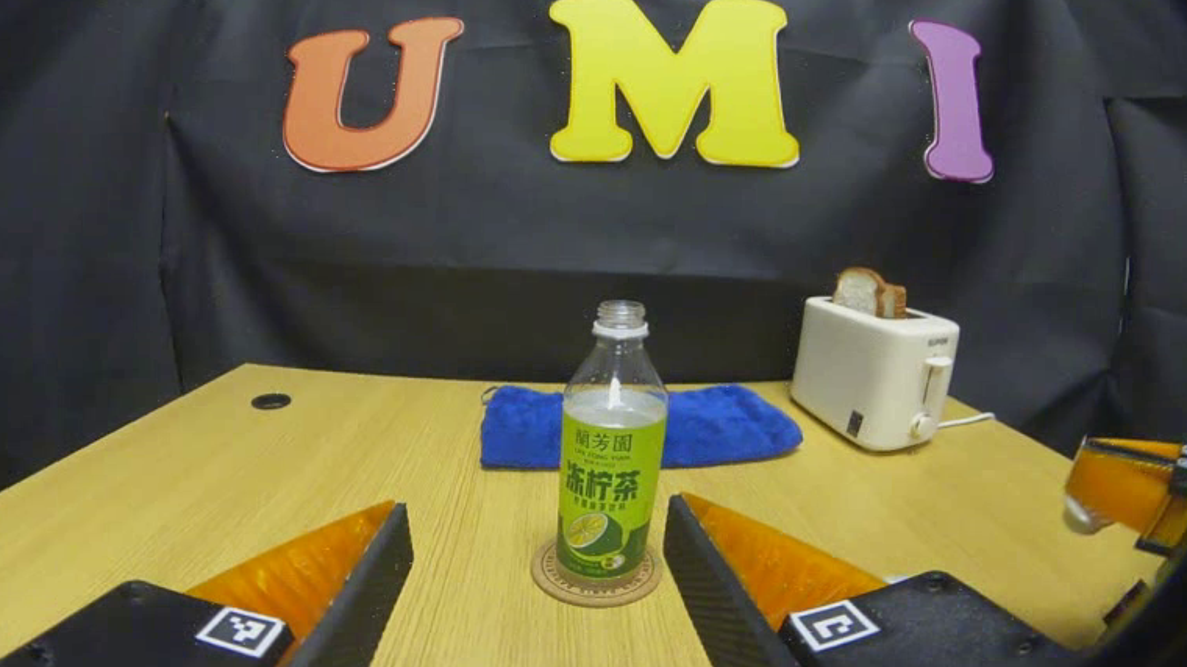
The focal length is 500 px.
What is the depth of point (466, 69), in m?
0.606
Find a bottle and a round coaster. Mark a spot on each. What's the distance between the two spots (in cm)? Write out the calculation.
Bottle: at (619, 402), depth ≈ 24.4 cm
Round coaster: at (564, 586), depth ≈ 26.1 cm
Gap across the image ≈ 14.2 cm
Depth gap = 26.1 − 24.4 = 1.7 cm
Straight-line distance = √(gap across the image² + depth gap²) = √(14.2² + 1.7²) = 14.3 cm
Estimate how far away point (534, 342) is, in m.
0.643
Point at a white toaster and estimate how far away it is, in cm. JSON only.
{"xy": [876, 363], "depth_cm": 39.8}
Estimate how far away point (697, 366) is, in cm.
62.0
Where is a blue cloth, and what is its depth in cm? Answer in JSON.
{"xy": [723, 425], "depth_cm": 46.6}
